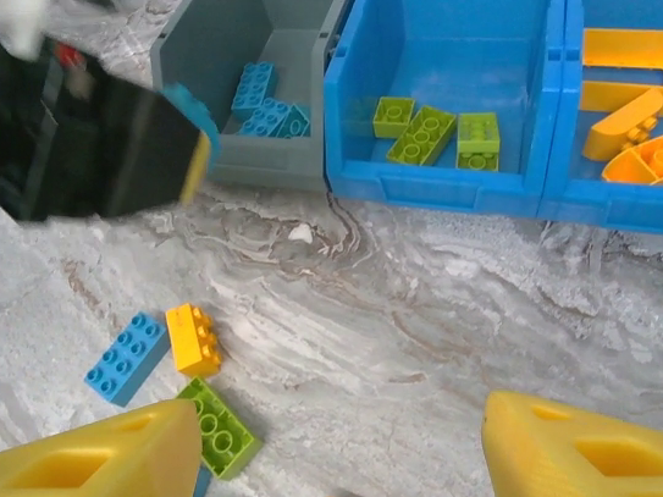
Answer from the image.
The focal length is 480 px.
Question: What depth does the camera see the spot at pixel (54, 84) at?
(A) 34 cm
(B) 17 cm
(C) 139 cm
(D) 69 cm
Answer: (B)

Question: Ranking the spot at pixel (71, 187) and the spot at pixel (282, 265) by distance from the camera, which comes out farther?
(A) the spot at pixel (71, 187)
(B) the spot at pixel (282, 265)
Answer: (B)

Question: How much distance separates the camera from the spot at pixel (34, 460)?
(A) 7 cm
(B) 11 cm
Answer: (A)

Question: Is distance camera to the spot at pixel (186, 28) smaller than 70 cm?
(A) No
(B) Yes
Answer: (B)

